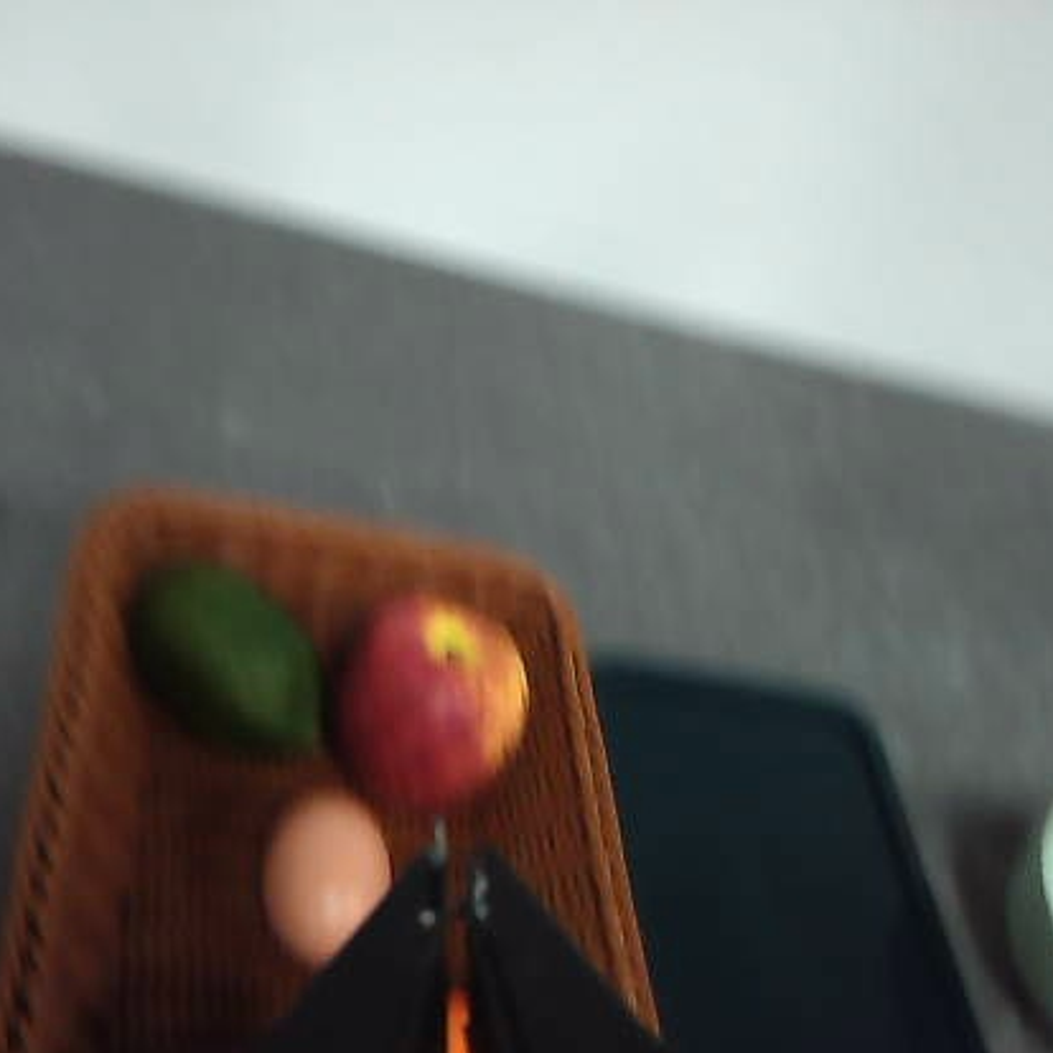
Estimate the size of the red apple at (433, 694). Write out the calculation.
Physical span: about 7.7 cm
Edge pixels: (413, 807), (450, 604)
Span in the image = sqrt((450 - 413)^2 + (807 - 604)^2) = 206 px
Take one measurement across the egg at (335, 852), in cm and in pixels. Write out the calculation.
Physical span: about 5.1 cm
Edge pixels: (272, 928), (370, 811)
Span in the image = sqrt((370 - 272)^2 + (928 - 811)^2) = 153 px
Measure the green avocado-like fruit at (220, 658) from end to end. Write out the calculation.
Physical span: about 6.4 cm
Edge pixels: (136, 658), (316, 658)
Span in the image = 316 - 136 = 180 px
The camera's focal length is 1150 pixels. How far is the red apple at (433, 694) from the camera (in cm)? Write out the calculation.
Depth = focal length * physical span / span in the image = 1150 * 7.7 / 206 = 43.0 cm
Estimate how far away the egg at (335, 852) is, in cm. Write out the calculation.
Depth = focal length * physical span / span in the image = 1150 * 5.1 / 153 = 38.3 cm
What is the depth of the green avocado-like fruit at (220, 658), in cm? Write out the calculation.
Depth = focal length * physical span / span in the image = 1150 * 6.4 / 180 = 40.9 cm
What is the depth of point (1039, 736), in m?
0.644
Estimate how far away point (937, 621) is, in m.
0.678
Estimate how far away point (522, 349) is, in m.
0.702
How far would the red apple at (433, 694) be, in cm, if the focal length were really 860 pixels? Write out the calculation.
Depth = focal length * physical span / span in the image = 860 * 7.7 / 206 = 32.1 cm
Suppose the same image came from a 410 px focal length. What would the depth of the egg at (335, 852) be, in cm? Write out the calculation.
Depth = focal length * physical span / span in the image = 410 * 5.1 / 153 = 13.7 cm
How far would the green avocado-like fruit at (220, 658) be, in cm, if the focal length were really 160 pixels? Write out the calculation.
Depth = focal length * physical span / span in the image = 160 * 6.4 / 180 = 5.7 cm
